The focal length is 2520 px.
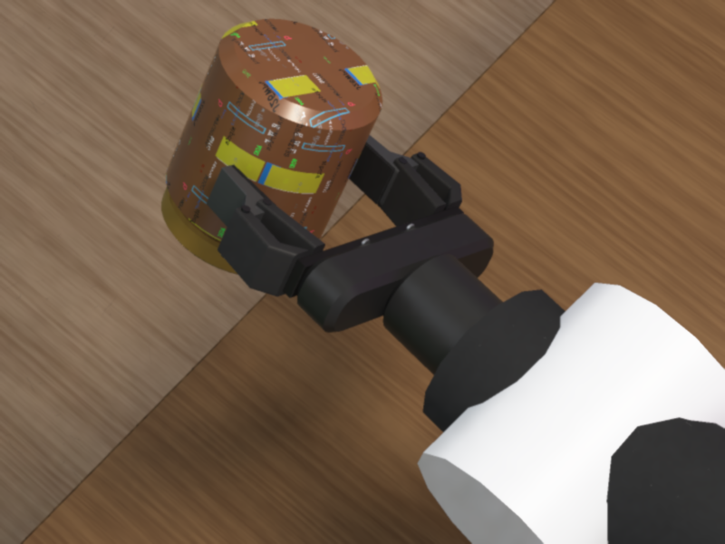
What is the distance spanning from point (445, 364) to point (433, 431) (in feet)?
0.90

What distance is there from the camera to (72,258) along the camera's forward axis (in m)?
2.34

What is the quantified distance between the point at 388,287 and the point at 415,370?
0.26 metres

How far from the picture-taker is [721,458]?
3.693 feet

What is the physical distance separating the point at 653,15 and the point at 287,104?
0.41 meters

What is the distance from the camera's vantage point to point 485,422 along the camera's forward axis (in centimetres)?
115.6

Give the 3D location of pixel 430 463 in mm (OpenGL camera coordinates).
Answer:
(32, -89, -1178)

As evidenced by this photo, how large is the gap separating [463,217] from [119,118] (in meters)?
1.17

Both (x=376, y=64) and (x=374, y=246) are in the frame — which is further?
(x=376, y=64)

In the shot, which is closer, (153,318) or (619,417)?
(619,417)

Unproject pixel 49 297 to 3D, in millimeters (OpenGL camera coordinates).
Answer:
(-288, -24, -2324)

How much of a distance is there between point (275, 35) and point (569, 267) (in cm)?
30.2

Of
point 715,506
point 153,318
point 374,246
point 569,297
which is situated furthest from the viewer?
point 153,318

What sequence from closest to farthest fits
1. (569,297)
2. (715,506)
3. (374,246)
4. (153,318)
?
1. (715,506)
2. (374,246)
3. (569,297)
4. (153,318)

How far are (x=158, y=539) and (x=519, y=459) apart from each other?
36.1 centimetres

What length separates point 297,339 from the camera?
1.49 meters

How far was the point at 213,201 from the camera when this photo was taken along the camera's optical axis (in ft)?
4.09

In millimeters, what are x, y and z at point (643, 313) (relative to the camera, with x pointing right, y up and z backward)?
(130, -19, -1163)

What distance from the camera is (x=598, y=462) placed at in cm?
113.7

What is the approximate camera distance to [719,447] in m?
1.13

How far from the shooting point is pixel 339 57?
127.4 cm

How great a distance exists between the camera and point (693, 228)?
1.50 metres

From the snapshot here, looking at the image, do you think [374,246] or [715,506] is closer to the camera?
[715,506]
